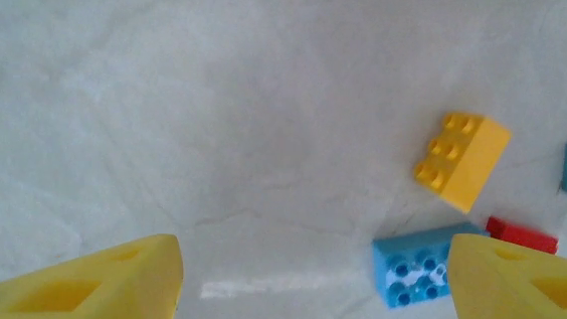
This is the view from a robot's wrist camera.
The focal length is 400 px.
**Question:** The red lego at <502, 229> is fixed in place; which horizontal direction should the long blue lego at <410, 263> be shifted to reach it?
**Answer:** Right

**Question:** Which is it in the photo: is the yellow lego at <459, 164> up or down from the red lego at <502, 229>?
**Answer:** Up

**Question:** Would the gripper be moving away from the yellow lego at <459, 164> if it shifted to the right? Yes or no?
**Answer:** No

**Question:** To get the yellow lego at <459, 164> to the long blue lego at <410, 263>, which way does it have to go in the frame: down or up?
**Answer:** Down

